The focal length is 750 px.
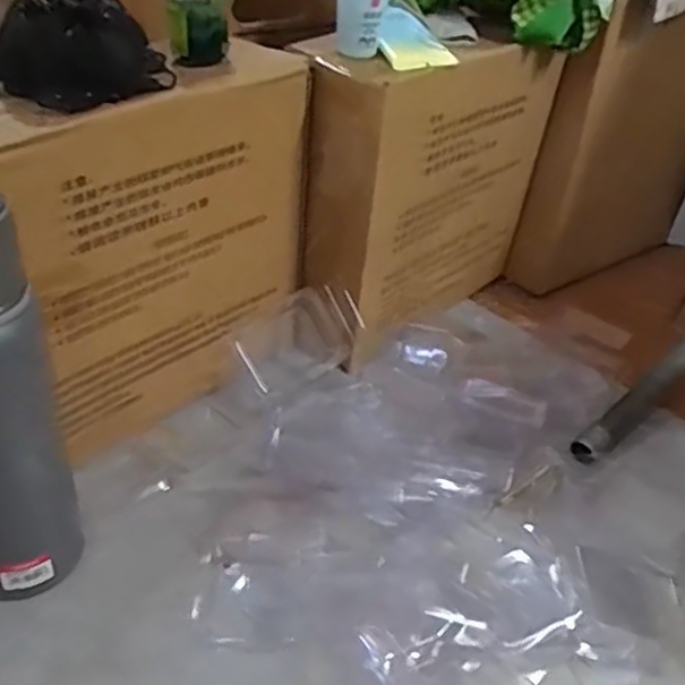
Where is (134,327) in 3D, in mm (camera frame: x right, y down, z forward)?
(-161, -11, 577)

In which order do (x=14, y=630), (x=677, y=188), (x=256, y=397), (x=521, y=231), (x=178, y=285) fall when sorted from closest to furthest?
(x=14, y=630) < (x=178, y=285) < (x=256, y=397) < (x=521, y=231) < (x=677, y=188)

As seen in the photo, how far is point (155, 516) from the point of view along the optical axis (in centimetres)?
55.7

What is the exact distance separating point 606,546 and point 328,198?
35.9 cm

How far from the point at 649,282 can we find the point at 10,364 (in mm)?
788

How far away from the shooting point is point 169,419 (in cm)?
65.6

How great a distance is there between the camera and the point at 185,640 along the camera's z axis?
0.484m

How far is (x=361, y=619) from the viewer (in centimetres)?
50.5

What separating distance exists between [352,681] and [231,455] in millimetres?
214

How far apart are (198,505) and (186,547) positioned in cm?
3.9

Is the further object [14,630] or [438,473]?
[438,473]

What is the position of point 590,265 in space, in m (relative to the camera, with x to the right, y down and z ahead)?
(0.307, -0.095, 0.959)

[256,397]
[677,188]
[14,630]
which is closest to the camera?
[14,630]

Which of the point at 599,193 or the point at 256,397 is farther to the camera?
the point at 599,193

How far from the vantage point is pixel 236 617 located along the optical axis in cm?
50.0

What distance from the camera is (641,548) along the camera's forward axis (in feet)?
1.926

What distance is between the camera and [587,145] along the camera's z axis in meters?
0.796

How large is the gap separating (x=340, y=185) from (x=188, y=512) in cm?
29.6

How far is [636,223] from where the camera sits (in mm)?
973

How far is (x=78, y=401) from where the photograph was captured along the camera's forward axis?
569mm

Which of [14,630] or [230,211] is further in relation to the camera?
[230,211]

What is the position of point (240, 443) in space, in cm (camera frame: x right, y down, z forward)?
(-8.6, 8.5, 63.1)

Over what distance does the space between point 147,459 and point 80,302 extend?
0.476 feet
